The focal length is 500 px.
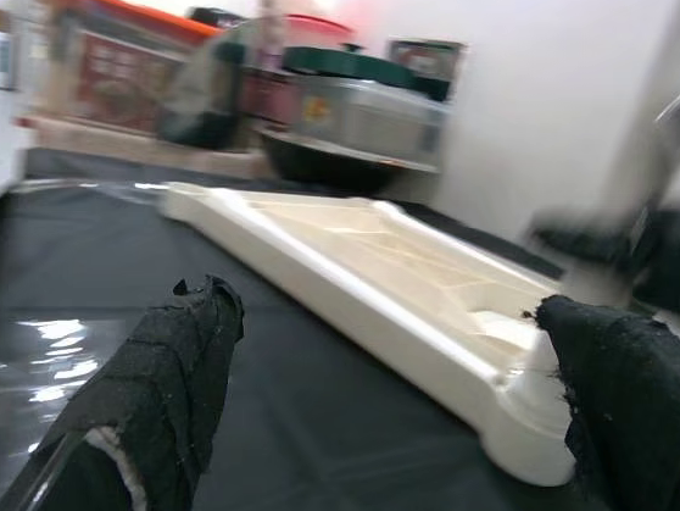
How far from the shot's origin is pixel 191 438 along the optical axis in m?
0.076

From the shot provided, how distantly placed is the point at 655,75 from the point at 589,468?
0.879 meters

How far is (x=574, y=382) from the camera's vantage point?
88 millimetres

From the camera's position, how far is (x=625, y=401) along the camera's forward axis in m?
0.074

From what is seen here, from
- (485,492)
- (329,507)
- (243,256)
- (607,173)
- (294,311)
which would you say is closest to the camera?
(329,507)

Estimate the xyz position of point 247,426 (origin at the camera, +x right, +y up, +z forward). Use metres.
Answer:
(-0.050, -0.094, 0.275)

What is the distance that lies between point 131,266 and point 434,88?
33.16 inches

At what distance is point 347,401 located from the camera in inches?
12.68

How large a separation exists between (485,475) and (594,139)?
2.377 ft

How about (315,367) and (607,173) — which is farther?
(607,173)

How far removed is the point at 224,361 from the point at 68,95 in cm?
113.0

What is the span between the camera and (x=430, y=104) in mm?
998

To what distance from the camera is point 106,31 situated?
1006mm

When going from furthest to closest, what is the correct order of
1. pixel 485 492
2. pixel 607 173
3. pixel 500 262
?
1. pixel 607 173
2. pixel 500 262
3. pixel 485 492

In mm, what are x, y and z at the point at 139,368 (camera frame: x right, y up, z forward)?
(-27, -15, 69)

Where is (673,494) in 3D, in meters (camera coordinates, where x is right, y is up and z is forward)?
(0.044, -0.032, 0.064)

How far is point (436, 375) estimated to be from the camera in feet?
1.144

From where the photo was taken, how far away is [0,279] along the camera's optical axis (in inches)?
14.41

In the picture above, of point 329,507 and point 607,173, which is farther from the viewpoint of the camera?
point 607,173

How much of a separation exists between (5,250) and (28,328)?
5.28 inches

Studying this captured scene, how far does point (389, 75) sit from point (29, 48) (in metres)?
0.732

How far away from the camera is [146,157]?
108.8cm

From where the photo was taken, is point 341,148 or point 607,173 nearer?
point 607,173
